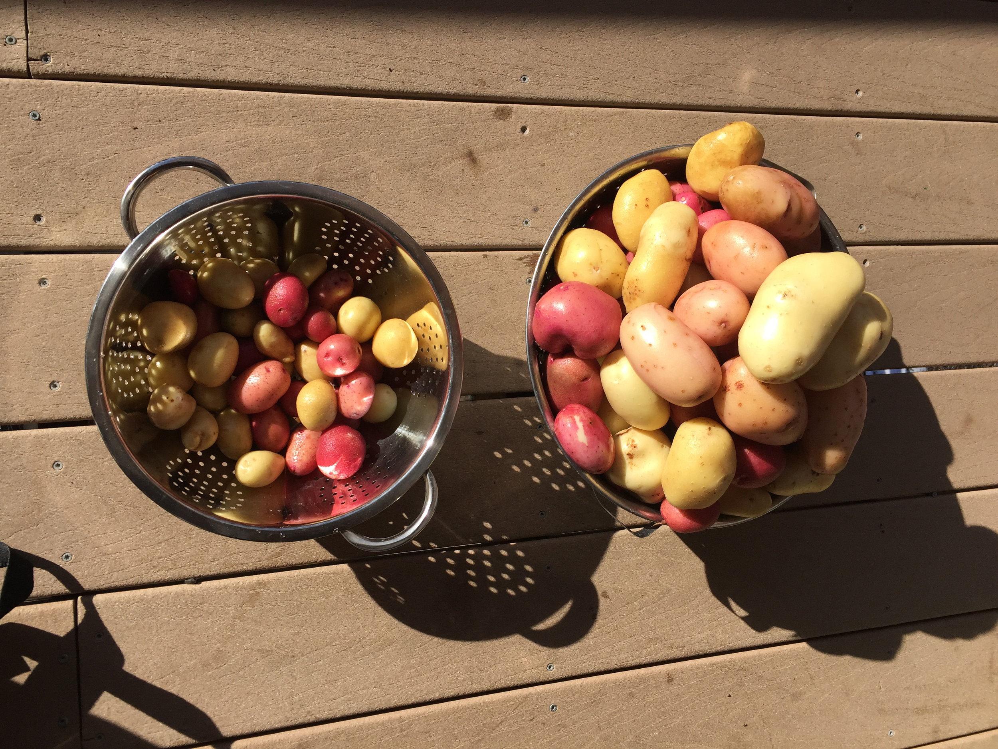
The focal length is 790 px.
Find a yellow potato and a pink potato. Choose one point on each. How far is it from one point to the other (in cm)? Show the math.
Yellow potato: pixel (798, 314), depth ≈ 53.1 cm
Pink potato: pixel (669, 356), depth ≈ 54.9 cm
Gap in the image plane ≈ 8.8 cm
Depth gap = 54.9 − 53.1 = 1.8 cm
Straight-line distance = √(gap in the image plane² + depth gap²) = √(8.8² + 1.8²) = 9.0 cm
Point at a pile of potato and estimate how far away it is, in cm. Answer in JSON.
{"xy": [709, 338], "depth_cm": 57.3}
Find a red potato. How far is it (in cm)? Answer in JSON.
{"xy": [577, 320], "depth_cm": 57.7}
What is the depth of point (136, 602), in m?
0.67
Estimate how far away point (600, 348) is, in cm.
59.4
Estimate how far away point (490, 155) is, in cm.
71.0
